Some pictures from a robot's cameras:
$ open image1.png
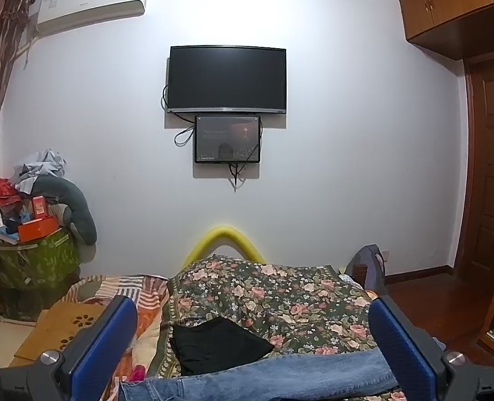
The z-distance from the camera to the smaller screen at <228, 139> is 5.5 ft.
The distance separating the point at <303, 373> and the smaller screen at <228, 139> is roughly 4.6 ft.
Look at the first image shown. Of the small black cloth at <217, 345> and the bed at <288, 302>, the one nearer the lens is the small black cloth.
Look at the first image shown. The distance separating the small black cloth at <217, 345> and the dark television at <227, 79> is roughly 4.8 ft.
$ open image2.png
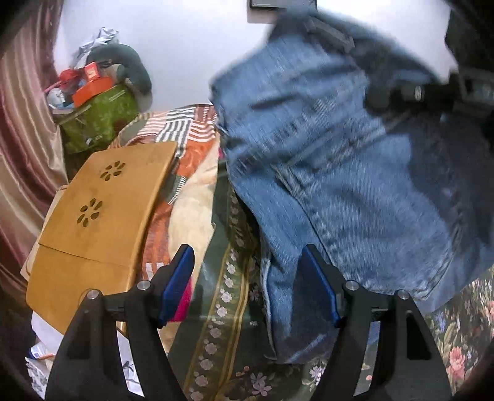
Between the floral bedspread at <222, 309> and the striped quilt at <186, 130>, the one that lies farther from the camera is the striped quilt.
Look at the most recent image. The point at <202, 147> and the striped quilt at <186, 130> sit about 0.4 ft from each other.
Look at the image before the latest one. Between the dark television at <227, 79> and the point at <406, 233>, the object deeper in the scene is the point at <406, 233>.
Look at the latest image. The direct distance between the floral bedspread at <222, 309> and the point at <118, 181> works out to 1.2 ft.
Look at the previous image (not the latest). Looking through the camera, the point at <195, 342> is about 2.3 ft away.
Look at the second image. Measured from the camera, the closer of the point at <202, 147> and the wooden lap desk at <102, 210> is the wooden lap desk at <102, 210>.
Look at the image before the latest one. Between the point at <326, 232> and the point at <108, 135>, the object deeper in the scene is the point at <326, 232>.
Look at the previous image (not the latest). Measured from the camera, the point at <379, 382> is 1.5 ft away.
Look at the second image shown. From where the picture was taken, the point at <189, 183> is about 1.3 ft away.
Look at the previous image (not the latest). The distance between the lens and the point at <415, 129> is 6.3 ft.
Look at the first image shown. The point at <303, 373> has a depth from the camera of 1.7 ft.
